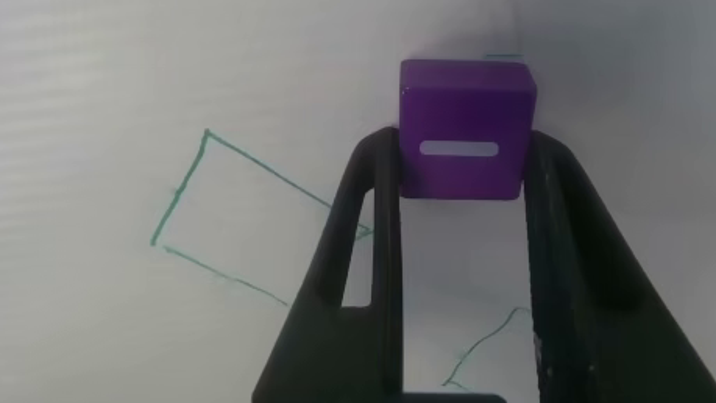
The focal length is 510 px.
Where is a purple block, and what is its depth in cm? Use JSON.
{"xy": [467, 97], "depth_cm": 10.8}
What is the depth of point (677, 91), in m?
0.127
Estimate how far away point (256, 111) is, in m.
0.126
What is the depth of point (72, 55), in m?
0.117
